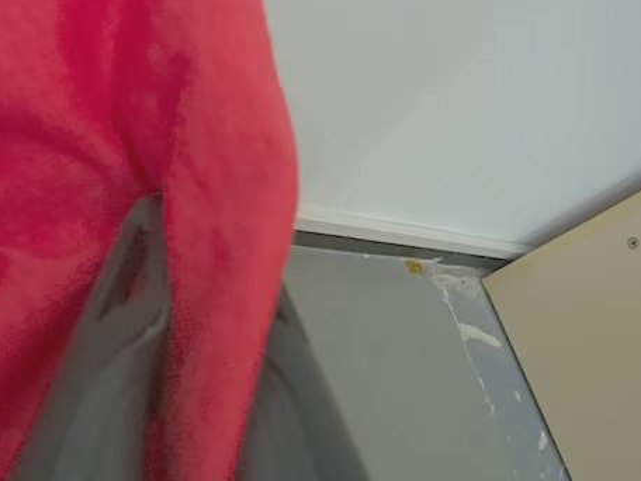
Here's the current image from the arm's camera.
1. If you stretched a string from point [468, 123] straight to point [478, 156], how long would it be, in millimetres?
51
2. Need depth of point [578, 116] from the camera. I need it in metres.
0.640
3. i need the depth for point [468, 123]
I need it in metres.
0.629
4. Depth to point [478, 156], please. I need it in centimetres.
66.9
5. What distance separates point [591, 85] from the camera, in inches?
24.2
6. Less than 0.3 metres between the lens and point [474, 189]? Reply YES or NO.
NO
